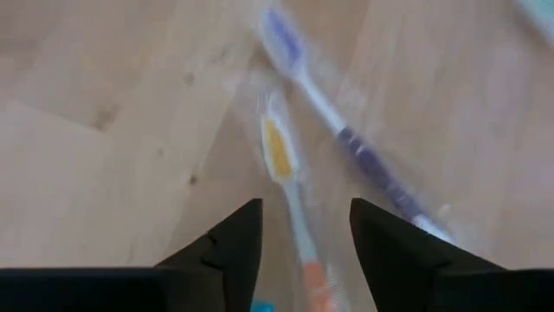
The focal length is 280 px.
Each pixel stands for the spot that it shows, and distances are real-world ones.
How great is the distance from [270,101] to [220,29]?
4.5 centimetres

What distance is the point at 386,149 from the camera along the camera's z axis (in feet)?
0.44

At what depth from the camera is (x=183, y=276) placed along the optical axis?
0.134 ft

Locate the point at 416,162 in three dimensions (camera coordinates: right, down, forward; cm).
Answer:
(6.6, 0.2, 13.4)

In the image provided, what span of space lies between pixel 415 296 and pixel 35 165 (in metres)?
0.15

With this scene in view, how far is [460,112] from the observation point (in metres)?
0.14

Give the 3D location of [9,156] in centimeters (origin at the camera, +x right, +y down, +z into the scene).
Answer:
(-11.5, -0.1, 11.9)

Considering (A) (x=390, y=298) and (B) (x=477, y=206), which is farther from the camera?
(B) (x=477, y=206)

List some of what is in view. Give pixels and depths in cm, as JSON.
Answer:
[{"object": "wrapped orange-and-yellow toothbrush", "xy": [281, 160], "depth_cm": 12.8}, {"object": "purple toothbrush", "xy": [363, 156], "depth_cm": 12.7}]

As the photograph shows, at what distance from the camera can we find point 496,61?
149 mm

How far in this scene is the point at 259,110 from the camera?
0.434ft

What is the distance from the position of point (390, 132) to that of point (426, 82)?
3.4cm

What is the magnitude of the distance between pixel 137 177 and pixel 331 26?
12.0 centimetres

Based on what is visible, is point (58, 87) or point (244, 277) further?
point (58, 87)

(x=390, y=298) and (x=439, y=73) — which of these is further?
(x=439, y=73)

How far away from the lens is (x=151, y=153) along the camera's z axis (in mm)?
124

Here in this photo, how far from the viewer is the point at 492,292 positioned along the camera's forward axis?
0.04 metres

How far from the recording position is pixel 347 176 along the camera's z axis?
0.13 meters
